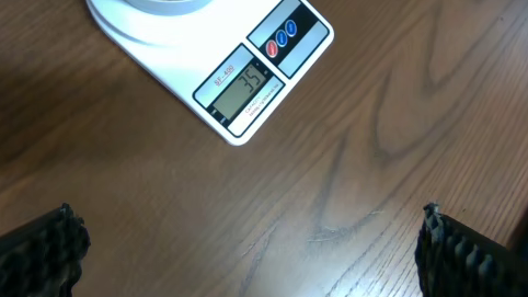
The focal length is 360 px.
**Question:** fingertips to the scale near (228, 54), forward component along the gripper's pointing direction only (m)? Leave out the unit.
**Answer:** 0.231

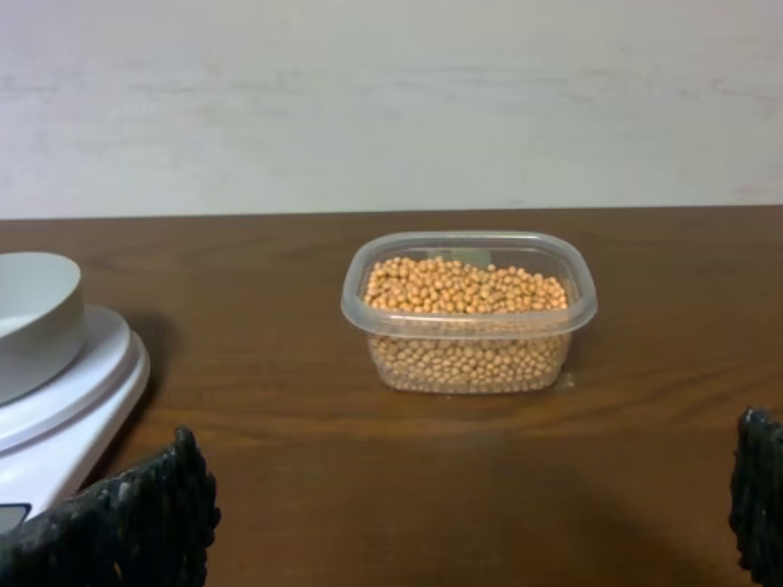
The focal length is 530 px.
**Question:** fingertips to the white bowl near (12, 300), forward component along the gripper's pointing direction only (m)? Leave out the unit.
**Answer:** 0.240

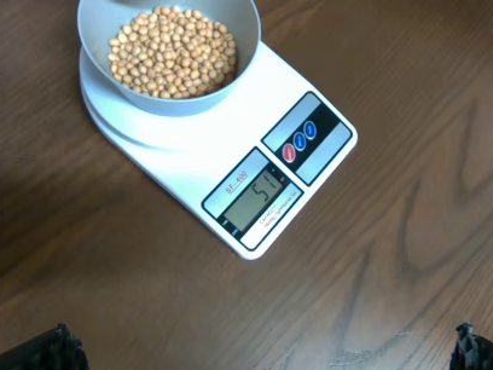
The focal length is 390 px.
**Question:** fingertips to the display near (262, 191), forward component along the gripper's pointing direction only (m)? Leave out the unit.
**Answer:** 0.222

